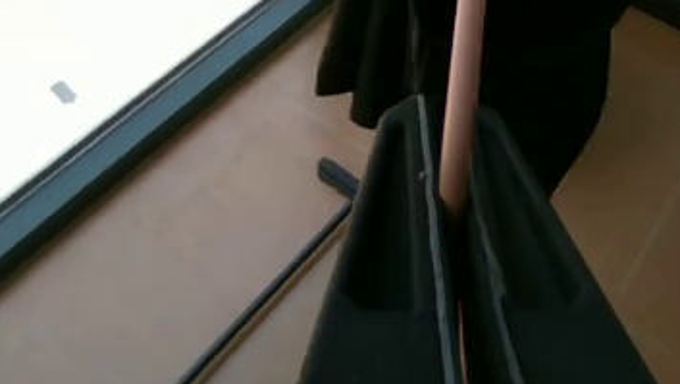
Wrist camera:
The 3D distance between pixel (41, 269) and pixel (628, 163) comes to 1.26 m.
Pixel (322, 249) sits 1.28 m from the camera.
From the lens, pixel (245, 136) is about 1.43 m away.
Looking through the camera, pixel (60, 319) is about 1.25 m away.
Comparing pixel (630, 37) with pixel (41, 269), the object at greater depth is pixel (630, 37).
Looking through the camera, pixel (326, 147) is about 1.41 m away.
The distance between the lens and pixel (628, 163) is 1.34 m.
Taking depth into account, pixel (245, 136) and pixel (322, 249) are 0.34 m apart.
